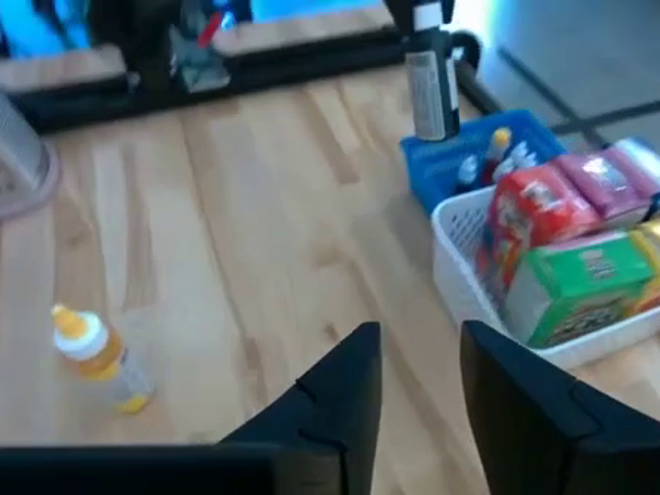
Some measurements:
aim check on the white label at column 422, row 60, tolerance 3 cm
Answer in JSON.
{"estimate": false}

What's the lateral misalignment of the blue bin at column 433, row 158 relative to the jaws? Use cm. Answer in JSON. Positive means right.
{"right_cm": 3.9}

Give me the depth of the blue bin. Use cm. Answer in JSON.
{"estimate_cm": 50.3}

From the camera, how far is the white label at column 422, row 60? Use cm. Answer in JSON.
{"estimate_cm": 33.9}

